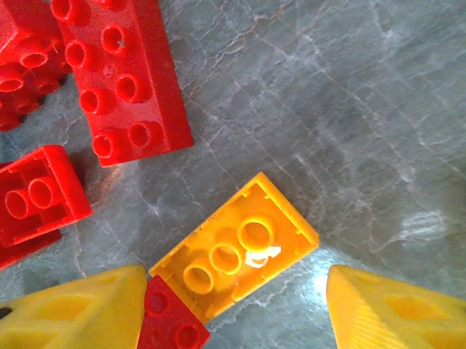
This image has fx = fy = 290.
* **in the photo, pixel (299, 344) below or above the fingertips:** below
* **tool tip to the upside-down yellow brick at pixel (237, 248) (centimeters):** 1.4
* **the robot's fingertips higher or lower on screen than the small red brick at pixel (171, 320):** higher
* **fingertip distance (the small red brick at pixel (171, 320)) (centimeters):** 3.3
